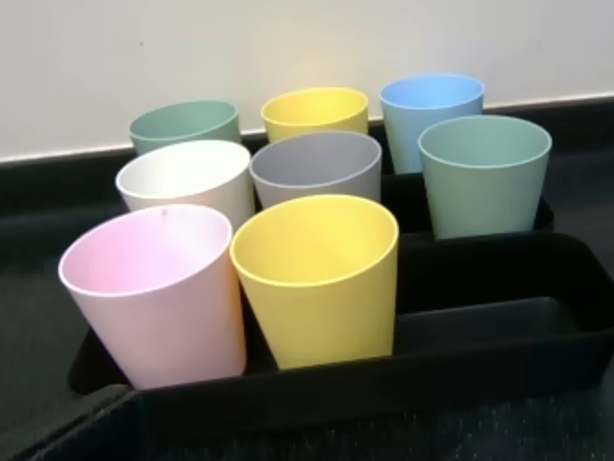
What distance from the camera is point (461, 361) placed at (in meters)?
0.259

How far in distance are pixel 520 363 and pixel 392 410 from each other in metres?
0.065

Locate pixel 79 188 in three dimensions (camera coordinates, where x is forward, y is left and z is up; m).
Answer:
(0.518, 0.183, 0.034)

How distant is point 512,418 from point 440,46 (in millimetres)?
303

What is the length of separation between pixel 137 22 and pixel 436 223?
27.1cm

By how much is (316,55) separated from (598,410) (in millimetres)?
330

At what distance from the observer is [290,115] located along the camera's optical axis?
453 millimetres

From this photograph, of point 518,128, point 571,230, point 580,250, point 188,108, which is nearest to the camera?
point 580,250

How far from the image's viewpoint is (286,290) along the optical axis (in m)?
0.247

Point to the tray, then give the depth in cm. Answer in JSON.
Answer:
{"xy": [554, 316], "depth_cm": 32.2}

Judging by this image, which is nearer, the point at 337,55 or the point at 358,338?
the point at 358,338

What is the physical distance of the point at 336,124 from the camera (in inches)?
15.73

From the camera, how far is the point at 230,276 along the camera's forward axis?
0.918ft

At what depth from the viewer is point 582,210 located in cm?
42.4

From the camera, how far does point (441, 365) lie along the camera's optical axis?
26.0 cm

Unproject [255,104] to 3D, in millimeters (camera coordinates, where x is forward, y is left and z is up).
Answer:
(490, 39, 101)

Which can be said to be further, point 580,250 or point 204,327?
point 580,250

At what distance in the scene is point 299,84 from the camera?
0.480 m
